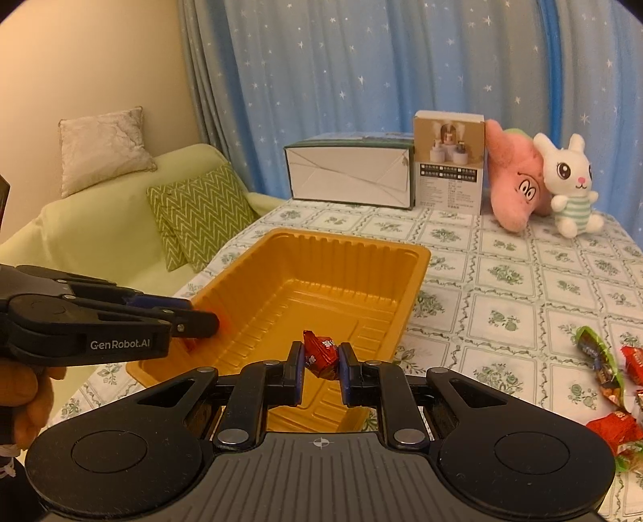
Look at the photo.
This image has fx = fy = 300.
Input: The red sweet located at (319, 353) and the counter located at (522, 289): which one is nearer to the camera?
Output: The red sweet.
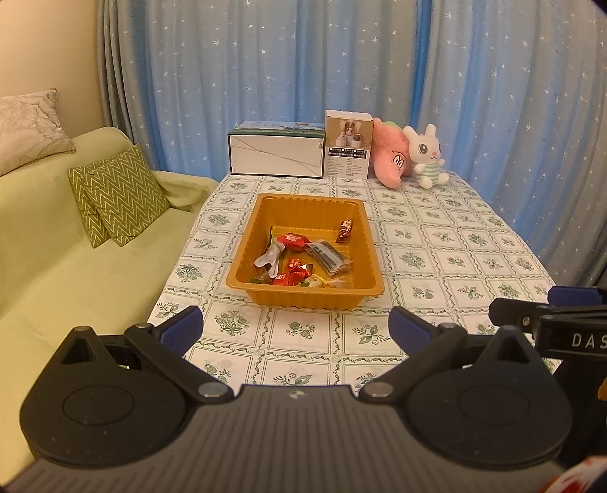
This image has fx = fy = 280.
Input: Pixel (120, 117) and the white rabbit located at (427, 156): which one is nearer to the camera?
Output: The white rabbit located at (427, 156).
